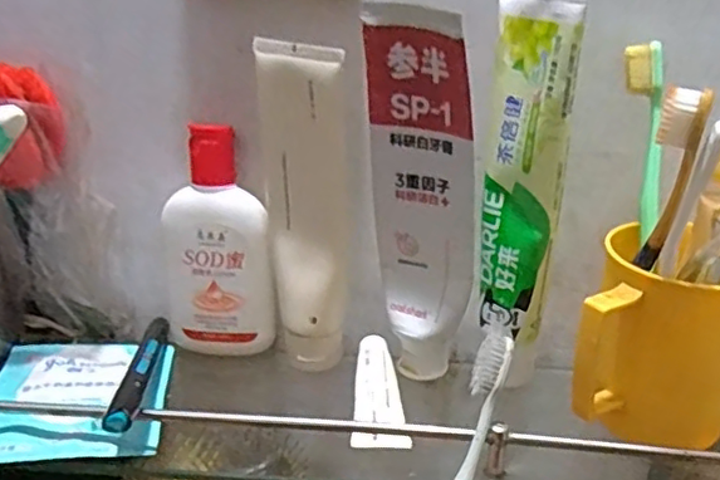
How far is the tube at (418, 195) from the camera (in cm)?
37.0
